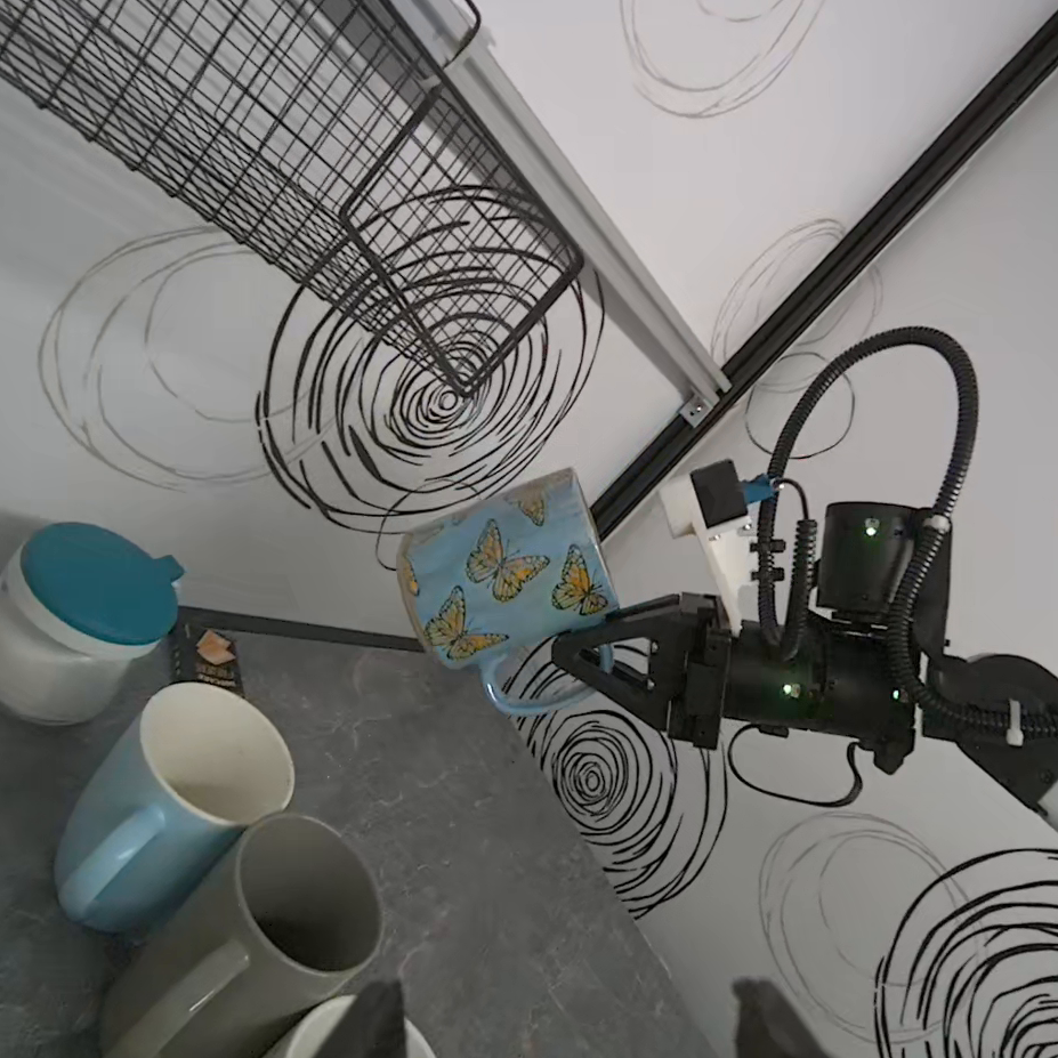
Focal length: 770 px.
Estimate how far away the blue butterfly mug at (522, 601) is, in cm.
42.6
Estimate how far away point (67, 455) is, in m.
0.494
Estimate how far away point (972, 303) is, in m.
0.783
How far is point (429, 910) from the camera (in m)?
0.575
